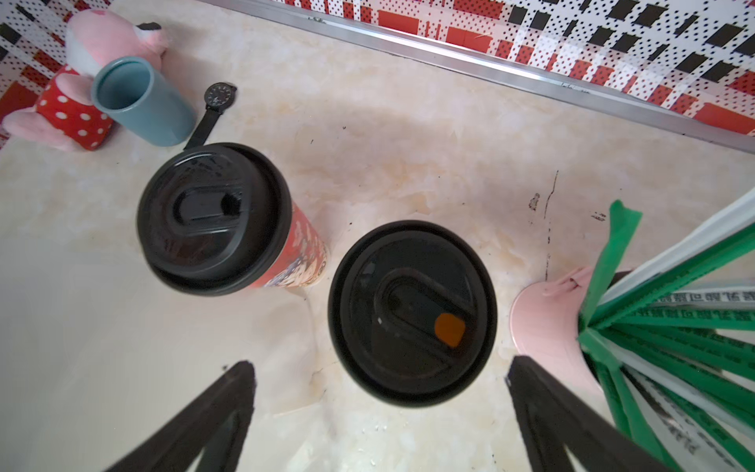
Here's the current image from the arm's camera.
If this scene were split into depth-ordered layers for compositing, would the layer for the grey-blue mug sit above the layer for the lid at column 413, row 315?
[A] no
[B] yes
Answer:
A
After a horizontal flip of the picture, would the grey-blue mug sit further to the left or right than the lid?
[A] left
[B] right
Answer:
B
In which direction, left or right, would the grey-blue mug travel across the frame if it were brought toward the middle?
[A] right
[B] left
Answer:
A
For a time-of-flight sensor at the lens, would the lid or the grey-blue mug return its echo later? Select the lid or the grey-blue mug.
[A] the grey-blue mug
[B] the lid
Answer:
A
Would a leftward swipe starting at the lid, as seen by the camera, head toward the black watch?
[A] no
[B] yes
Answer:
B
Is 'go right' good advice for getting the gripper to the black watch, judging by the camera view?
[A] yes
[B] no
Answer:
B
